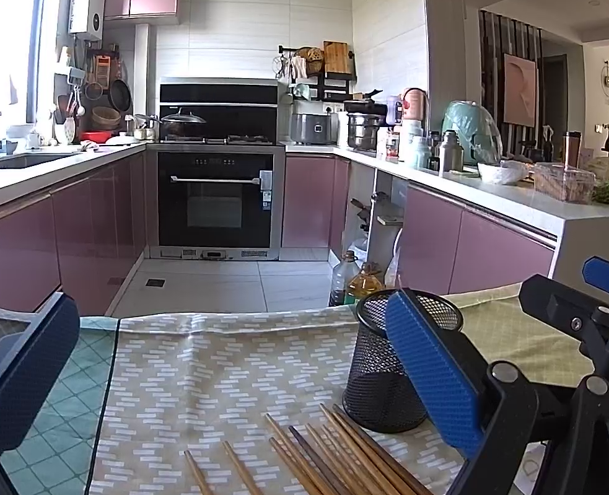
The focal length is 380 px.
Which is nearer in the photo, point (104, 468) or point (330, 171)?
point (104, 468)

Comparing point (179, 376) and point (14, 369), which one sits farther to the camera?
point (179, 376)

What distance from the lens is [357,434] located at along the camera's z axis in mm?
287

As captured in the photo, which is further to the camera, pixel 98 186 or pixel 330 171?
pixel 330 171

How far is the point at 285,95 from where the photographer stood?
2.762 m

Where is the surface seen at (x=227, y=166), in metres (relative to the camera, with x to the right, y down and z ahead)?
(-0.487, -0.517, 2.362)

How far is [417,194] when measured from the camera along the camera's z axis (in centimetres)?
141.7

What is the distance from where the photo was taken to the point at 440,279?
126.0cm

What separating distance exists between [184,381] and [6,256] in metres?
0.698

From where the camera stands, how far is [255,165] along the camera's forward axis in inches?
94.18

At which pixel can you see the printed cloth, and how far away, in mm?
(186, 380), 326 mm

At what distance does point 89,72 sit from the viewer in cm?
219.2

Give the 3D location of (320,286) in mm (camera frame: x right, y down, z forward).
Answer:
(101, 237, 2319)

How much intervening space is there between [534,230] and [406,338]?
0.867 m

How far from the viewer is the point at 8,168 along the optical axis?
119.9cm

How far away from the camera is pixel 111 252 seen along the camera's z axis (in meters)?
1.633

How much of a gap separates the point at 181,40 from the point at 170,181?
118.2 cm

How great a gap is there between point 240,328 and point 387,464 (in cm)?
22.2
